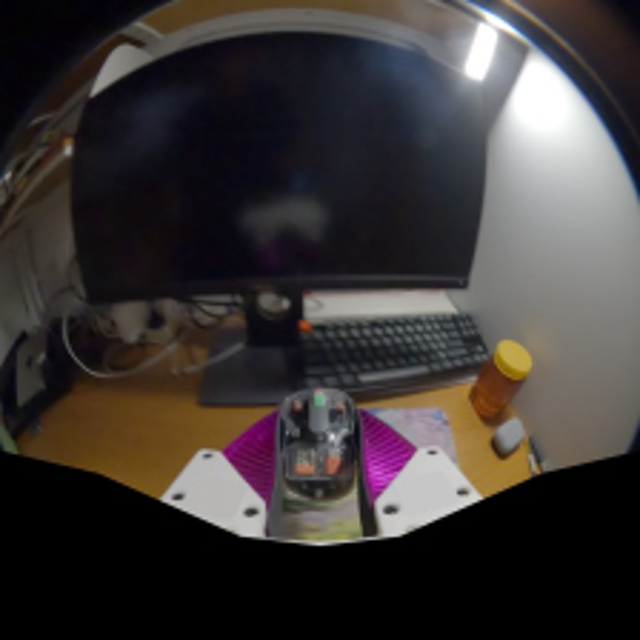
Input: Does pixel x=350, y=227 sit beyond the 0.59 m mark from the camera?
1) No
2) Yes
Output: 1)
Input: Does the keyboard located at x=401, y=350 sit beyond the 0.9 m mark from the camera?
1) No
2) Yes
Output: 1)
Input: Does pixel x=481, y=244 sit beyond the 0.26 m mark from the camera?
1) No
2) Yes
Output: 2)
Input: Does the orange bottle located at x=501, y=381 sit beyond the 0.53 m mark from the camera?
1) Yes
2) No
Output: 2)
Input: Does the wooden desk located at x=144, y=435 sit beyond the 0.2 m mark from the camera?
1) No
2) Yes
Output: 2)
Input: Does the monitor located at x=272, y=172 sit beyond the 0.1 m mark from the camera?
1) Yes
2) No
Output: 1)
